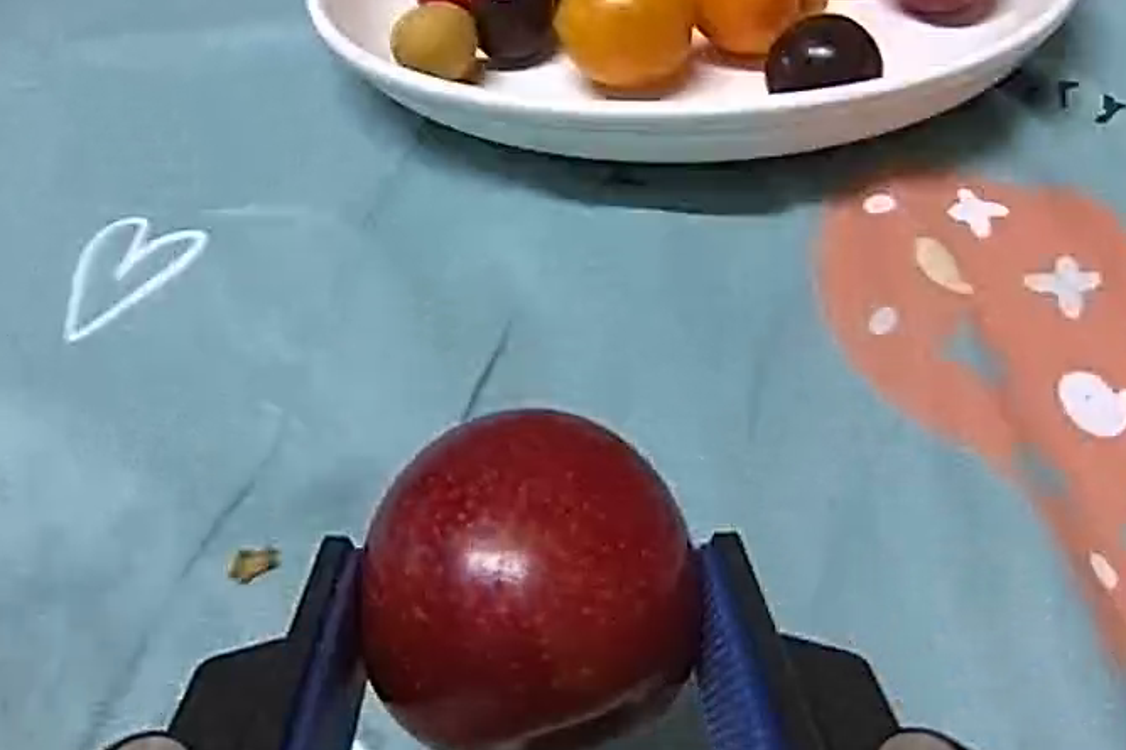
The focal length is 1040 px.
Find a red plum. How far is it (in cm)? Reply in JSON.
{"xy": [522, 581], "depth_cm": 10.2}
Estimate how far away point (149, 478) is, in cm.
21.3
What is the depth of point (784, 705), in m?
0.085
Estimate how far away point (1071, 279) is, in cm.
21.5
